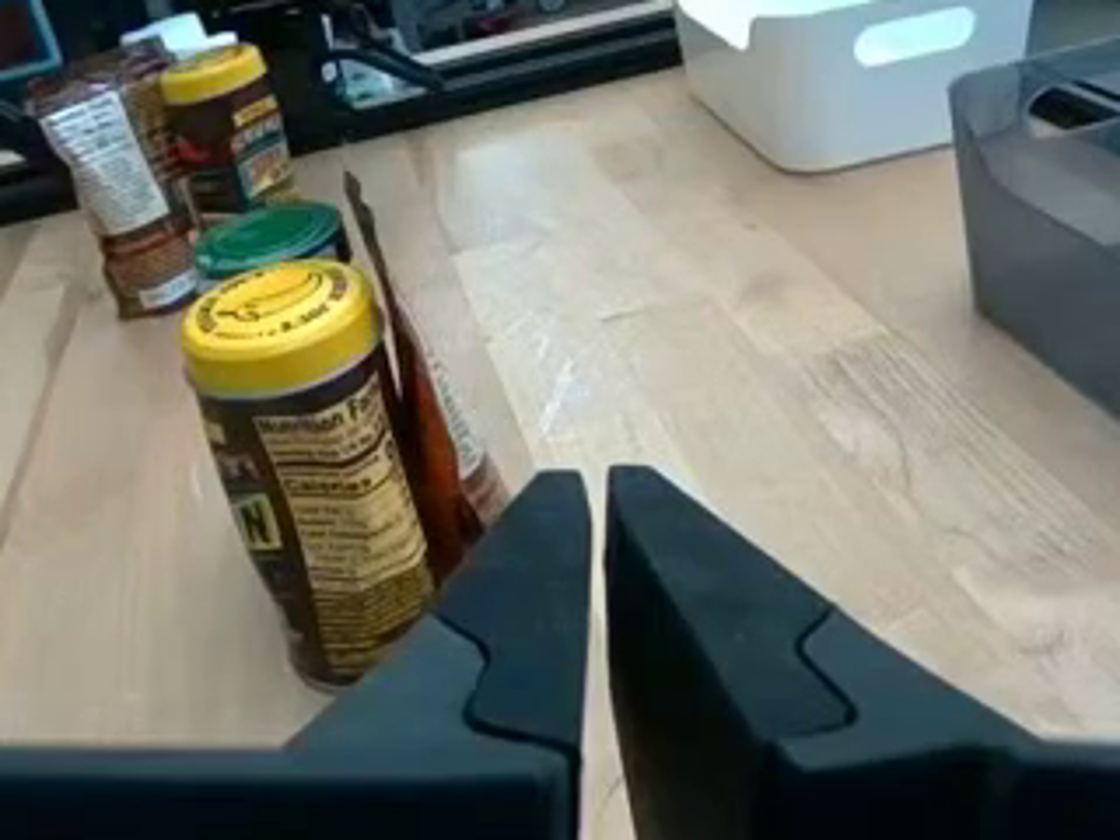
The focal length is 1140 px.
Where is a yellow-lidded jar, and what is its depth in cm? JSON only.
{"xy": [285, 330], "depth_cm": 26.1}
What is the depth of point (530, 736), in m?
0.058
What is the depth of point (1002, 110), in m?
0.396
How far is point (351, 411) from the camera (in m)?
0.269
